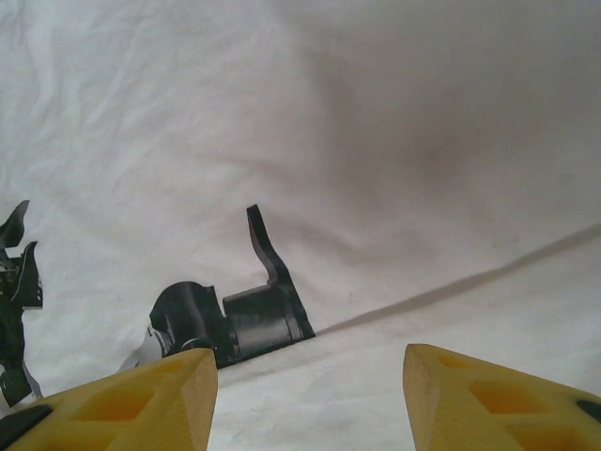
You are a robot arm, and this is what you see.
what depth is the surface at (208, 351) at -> The surface at (208, 351) is at a depth of 3.5 inches.
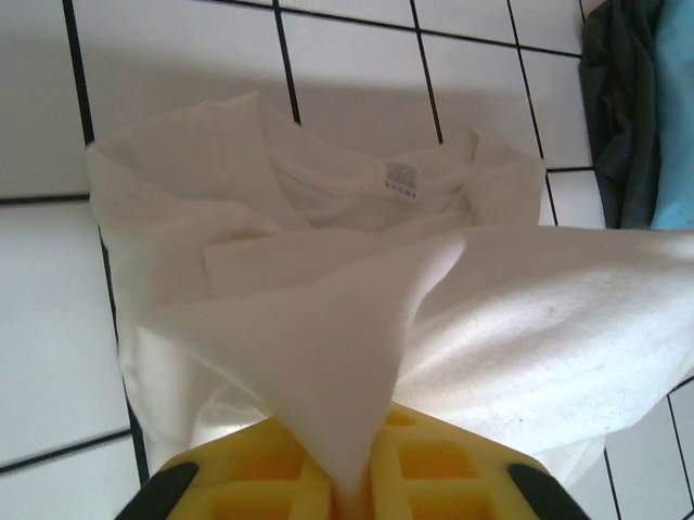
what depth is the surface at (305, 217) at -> The surface at (305, 217) is at a depth of 8.9 inches.
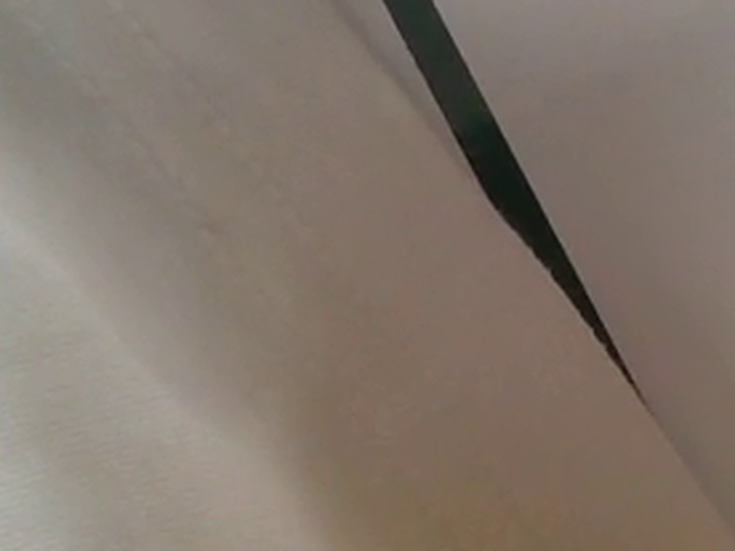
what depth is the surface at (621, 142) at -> The surface at (621, 142) is at a depth of 3.6 inches.
